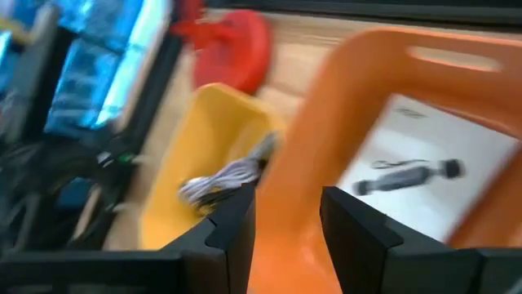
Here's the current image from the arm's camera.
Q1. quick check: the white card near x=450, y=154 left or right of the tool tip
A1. right

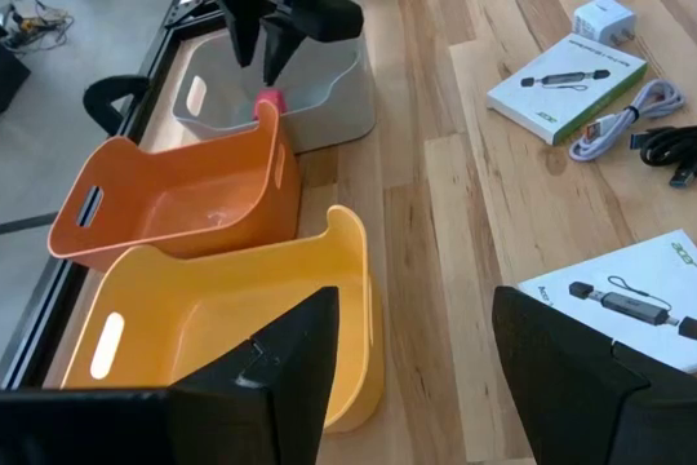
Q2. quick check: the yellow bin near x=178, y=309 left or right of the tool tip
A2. left

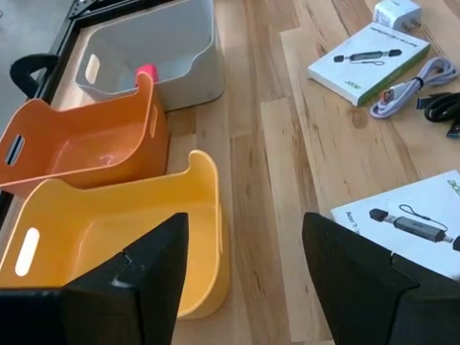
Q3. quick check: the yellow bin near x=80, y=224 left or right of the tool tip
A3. left

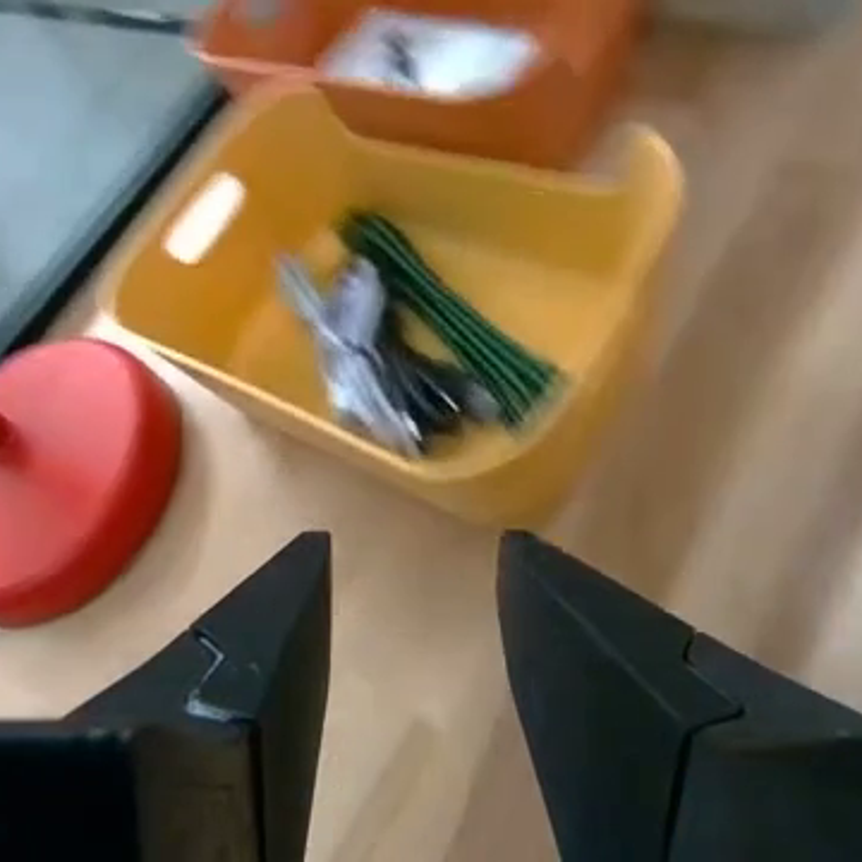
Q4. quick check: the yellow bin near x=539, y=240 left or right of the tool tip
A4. right

